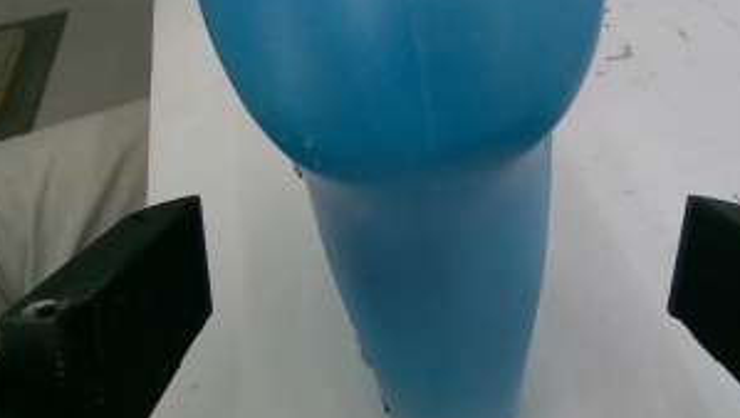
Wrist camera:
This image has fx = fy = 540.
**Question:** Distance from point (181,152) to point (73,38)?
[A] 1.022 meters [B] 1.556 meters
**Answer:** [B]

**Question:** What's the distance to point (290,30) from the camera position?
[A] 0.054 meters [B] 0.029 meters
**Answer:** [A]

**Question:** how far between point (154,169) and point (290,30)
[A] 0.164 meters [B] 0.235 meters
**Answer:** [B]

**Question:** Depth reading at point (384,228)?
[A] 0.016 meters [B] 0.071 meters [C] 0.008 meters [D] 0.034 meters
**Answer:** [B]

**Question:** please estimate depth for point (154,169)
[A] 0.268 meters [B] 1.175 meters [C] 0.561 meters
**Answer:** [A]

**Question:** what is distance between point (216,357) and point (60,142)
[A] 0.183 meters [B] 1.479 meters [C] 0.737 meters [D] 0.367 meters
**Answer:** [D]

